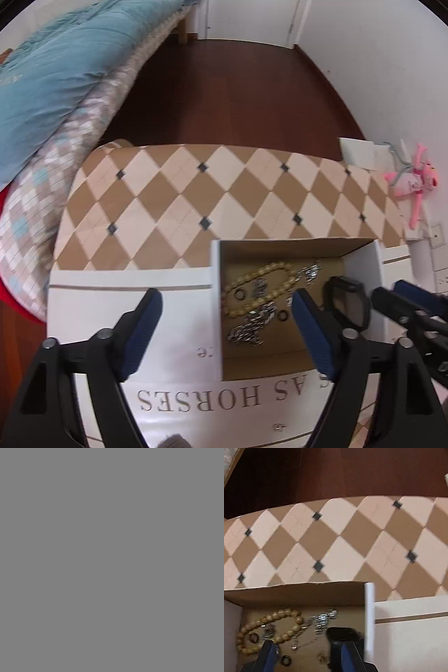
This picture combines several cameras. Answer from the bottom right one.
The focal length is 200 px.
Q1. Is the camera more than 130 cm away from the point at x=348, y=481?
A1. nope

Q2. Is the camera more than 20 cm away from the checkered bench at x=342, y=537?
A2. yep

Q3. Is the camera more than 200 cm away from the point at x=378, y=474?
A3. nope

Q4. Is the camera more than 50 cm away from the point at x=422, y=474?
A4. yep

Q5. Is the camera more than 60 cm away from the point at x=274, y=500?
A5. yep

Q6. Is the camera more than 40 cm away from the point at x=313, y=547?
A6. nope

